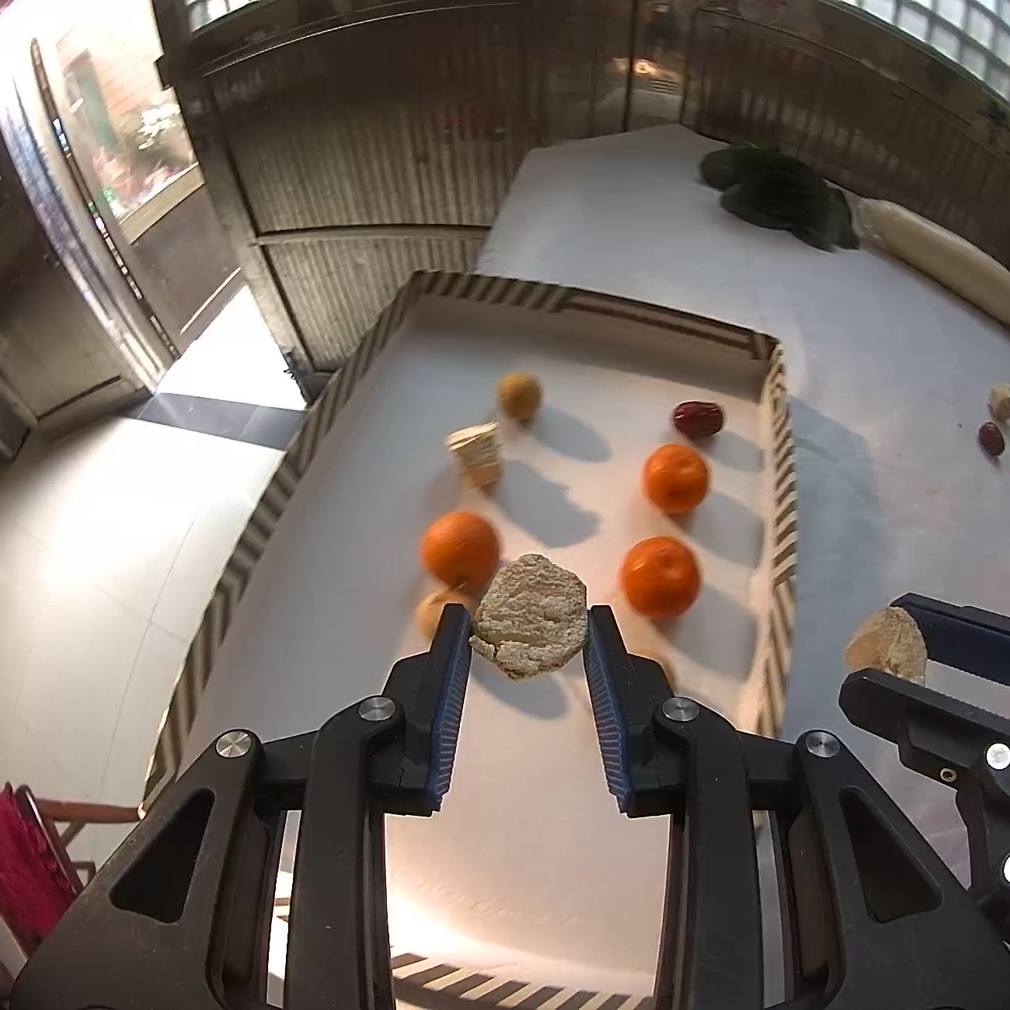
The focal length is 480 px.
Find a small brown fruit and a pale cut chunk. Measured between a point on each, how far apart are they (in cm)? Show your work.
Small brown fruit: pixel (519, 395), depth ≈ 23.2 cm
Pale cut chunk: pixel (476, 457), depth ≈ 20.9 cm
Offset across the image ≈ 3.8 cm
Depth offset = 23.2 − 20.9 = 2.3 cm
Total distance = √(offset across the image² + depth offset²) = √(3.8² + 2.3²) = 4.4 cm
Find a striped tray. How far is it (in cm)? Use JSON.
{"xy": [777, 498], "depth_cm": 20.1}
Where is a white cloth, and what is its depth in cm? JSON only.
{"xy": [919, 482], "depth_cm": 22.8}
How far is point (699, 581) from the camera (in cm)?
18.0
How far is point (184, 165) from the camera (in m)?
1.093
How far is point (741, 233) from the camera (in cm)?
35.7
